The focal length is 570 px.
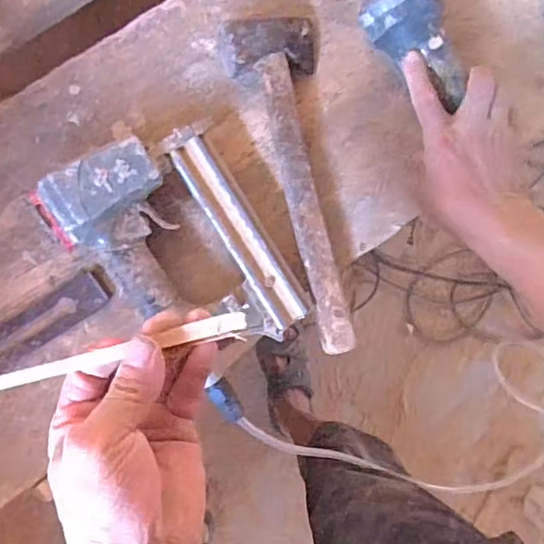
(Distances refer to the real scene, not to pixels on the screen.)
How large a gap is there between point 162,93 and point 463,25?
0.320 metres

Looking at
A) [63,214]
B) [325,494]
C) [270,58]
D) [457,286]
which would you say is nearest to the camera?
[63,214]

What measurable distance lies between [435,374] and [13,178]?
106.7 cm

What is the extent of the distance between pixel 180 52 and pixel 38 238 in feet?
0.726

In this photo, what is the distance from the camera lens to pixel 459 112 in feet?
1.651

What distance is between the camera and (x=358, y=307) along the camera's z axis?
1.266 meters

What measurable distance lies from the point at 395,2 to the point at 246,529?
1173 mm

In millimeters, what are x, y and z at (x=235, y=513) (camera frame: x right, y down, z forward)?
(-85, 562, 1313)

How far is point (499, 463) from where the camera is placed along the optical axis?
1359 millimetres

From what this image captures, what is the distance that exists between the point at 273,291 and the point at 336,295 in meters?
0.063

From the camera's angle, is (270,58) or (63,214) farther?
(270,58)

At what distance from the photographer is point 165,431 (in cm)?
33.1

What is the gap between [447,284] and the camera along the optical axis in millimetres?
1301

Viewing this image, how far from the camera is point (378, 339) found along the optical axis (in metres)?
1.288

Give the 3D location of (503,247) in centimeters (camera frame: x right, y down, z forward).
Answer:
(18.7, -2.0, 45.6)

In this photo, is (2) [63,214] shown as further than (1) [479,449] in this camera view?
No

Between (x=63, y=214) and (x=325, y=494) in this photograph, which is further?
(x=325, y=494)

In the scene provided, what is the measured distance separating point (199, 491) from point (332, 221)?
315mm

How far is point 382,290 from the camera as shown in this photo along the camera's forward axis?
1268 millimetres

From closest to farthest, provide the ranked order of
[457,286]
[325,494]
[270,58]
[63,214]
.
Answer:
[63,214] < [270,58] < [325,494] < [457,286]

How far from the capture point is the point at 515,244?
0.445 metres

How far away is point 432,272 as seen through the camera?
1.285 metres

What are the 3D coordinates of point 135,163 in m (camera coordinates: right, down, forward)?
(-0.116, -0.092, 0.481)
